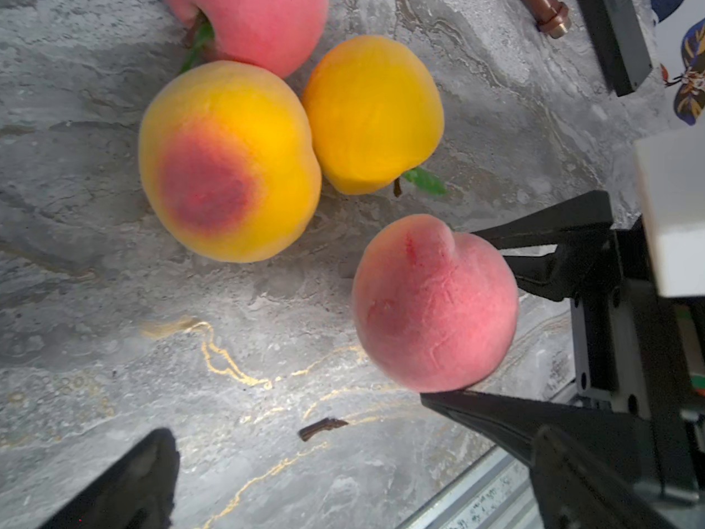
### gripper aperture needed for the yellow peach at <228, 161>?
about 6.9 centimeters

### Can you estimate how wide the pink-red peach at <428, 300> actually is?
about 7.4 centimeters

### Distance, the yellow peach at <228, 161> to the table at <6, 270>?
about 10.9 centimeters

